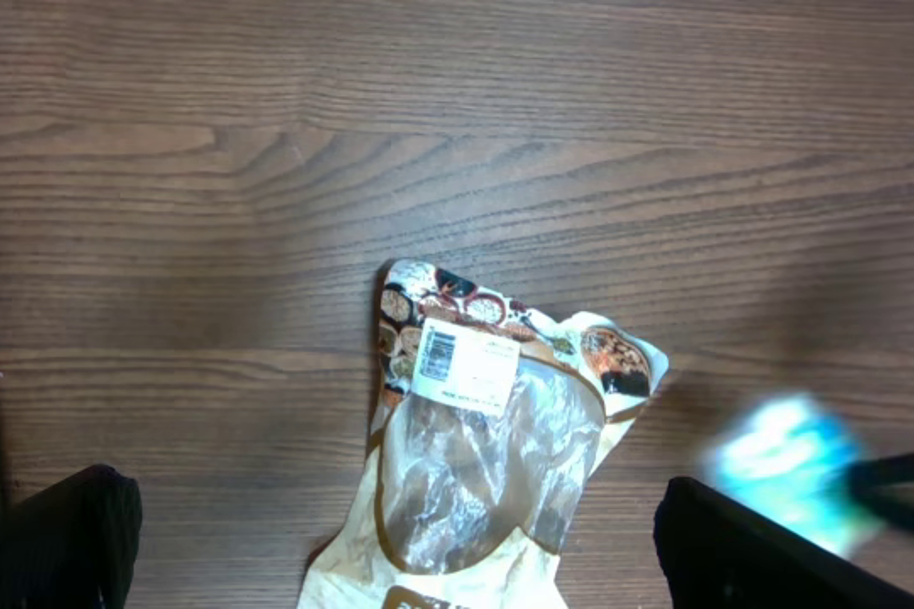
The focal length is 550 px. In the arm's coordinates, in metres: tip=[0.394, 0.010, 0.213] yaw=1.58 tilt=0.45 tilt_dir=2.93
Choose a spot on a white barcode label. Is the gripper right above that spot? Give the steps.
White barcode label: at (468, 357)
Spot straight below the gripper: (353, 360)
Offset right in the picture ≈ 0.054 m
Offset up in the picture ≈ 0.006 m
Picture right, in the arm's axes = (cos(yaw), sin(yaw)) = (cos(1.58), sin(1.58)) = (-0.009, 1.000)
Picture up, in the arm's axes = (-sin(yaw), cos(yaw)) = (-1.000, -0.009)
Move = offset right × picture right + offset up × picture up = 0.054 × (-0.009, 1.000) + 0.006 × (-1.000, -0.009) = (-0.006, 0.054) m
Goal = tip + move = (0.394, 0.010) + (-0.006, 0.054) = (0.388, 0.064) m
Distance to move = √((-0.006)² + 0.054²) = 0.054 m
Lined up (within 0.02 m)? 0.054 ≥ 0.02, so no
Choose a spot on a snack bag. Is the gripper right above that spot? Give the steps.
Snack bag: at (517, 391)
Spot straight below the gripper: (353, 360)
Offset right in the picture ≈ 0.079 m
Offset up in the picture ≈ -0.011 m
Picture right, in the arm's axes = (cos(yaw), sin(yaw)) = (cos(1.58), sin(1.58)) = (-0.009, 1.000)
Picture up, in the arm's axes = (-sin(yaw), cos(yaw)) = (-1.000, -0.009)
Move = offset right × picture right + offset up × picture up = 0.079 × (-0.009, 1.000) + (-0.011) × (-1.000, -0.009) = (0.010, 0.079) m
Goal = tip + move = (0.394, 0.010) + (0.010, 0.079) = (0.404, 0.089) m
Distance to move = √(0.010² + 0.079²) = 0.080 m
Lined up (within 0.02 m)? 0.080 ≥ 0.02, so no
